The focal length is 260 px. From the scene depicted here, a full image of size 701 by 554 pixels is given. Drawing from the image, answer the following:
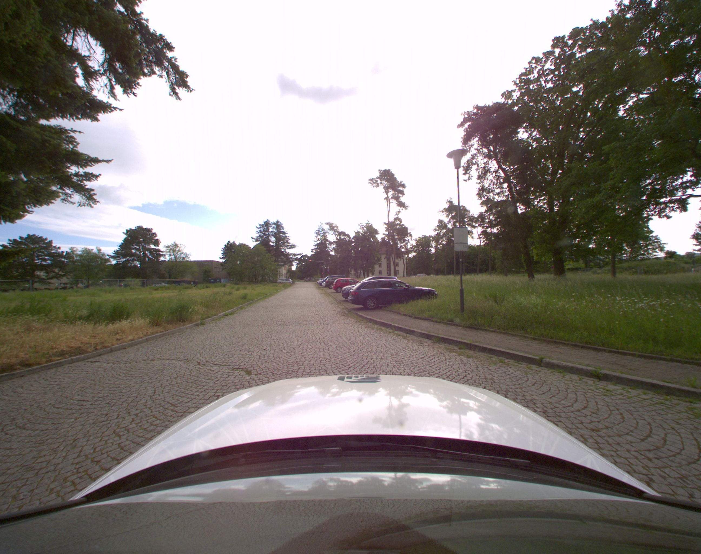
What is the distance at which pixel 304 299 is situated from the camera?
1981 cm

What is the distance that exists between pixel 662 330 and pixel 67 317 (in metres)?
16.9

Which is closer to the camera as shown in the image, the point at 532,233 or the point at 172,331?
the point at 172,331

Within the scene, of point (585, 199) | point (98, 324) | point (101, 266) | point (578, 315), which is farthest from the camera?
point (101, 266)

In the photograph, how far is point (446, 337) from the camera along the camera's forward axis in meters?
6.44

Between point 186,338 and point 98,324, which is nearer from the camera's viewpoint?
point 186,338

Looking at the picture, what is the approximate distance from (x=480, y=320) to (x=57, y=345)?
10.3 metres

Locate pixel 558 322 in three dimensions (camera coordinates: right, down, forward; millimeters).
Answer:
(4793, 1095, 6190)

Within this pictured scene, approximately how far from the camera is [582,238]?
1213 inches

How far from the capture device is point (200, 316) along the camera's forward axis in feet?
36.5

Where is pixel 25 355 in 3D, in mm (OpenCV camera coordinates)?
(-6745, 1617, 5362)

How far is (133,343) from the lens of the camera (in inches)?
276

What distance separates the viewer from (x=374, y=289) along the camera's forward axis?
42.5 ft

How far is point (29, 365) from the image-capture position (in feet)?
16.8

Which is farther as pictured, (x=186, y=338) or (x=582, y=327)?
(x=186, y=338)

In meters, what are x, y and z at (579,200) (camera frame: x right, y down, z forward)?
(14.80, -4.89, 17.34)

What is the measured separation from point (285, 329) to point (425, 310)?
5026 millimetres

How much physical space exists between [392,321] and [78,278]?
357 ft

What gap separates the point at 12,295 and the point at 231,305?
978 inches

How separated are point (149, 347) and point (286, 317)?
15.9ft

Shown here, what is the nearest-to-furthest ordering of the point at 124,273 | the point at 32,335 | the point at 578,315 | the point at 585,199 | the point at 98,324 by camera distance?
1. the point at 578,315
2. the point at 32,335
3. the point at 98,324
4. the point at 585,199
5. the point at 124,273

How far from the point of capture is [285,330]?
8.00 meters

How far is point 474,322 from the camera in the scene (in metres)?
7.33
